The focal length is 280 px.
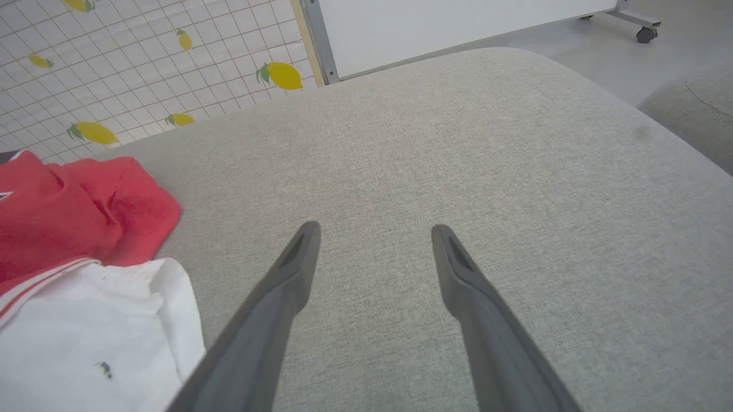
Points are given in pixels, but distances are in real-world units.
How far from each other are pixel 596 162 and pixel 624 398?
0.564 feet

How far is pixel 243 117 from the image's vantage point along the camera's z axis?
0.346 m

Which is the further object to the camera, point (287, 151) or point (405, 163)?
point (287, 151)

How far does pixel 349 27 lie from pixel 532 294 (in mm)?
988

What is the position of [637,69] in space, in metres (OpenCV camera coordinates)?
(0.958, -0.479, 0.967)

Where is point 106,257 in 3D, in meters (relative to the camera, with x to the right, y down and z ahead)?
(-0.204, 0.042, 0.213)

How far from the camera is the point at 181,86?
2.517 ft

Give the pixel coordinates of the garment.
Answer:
[74,229]

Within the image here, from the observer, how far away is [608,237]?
0.184 m

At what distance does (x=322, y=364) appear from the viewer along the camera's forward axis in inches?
6.12

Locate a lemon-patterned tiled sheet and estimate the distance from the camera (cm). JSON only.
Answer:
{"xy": [114, 57], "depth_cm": 68.2}

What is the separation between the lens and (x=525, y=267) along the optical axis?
0.179 metres

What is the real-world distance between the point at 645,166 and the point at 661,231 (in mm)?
64

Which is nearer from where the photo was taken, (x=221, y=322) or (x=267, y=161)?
(x=221, y=322)

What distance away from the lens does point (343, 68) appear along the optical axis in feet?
3.286

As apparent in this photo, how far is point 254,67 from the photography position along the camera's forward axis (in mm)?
775

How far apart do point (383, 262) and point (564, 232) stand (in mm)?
125

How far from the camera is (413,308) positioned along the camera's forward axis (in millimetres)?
171

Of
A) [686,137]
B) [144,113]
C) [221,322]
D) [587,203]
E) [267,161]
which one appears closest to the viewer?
[221,322]
